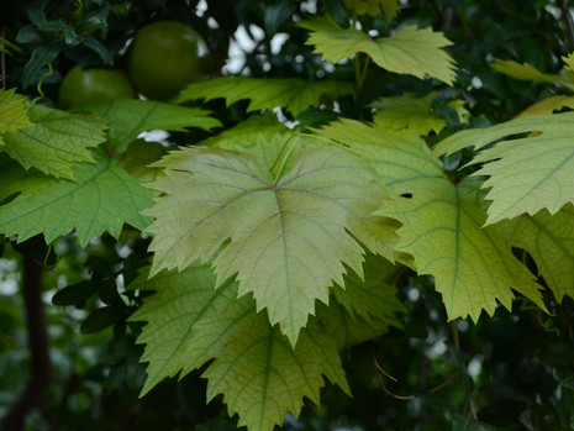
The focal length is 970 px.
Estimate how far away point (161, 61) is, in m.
0.795
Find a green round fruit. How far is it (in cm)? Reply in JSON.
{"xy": [166, 59], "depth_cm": 79.5}
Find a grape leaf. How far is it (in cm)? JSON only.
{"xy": [267, 219], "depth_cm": 61.8}
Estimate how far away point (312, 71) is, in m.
0.906
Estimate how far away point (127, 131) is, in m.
0.729
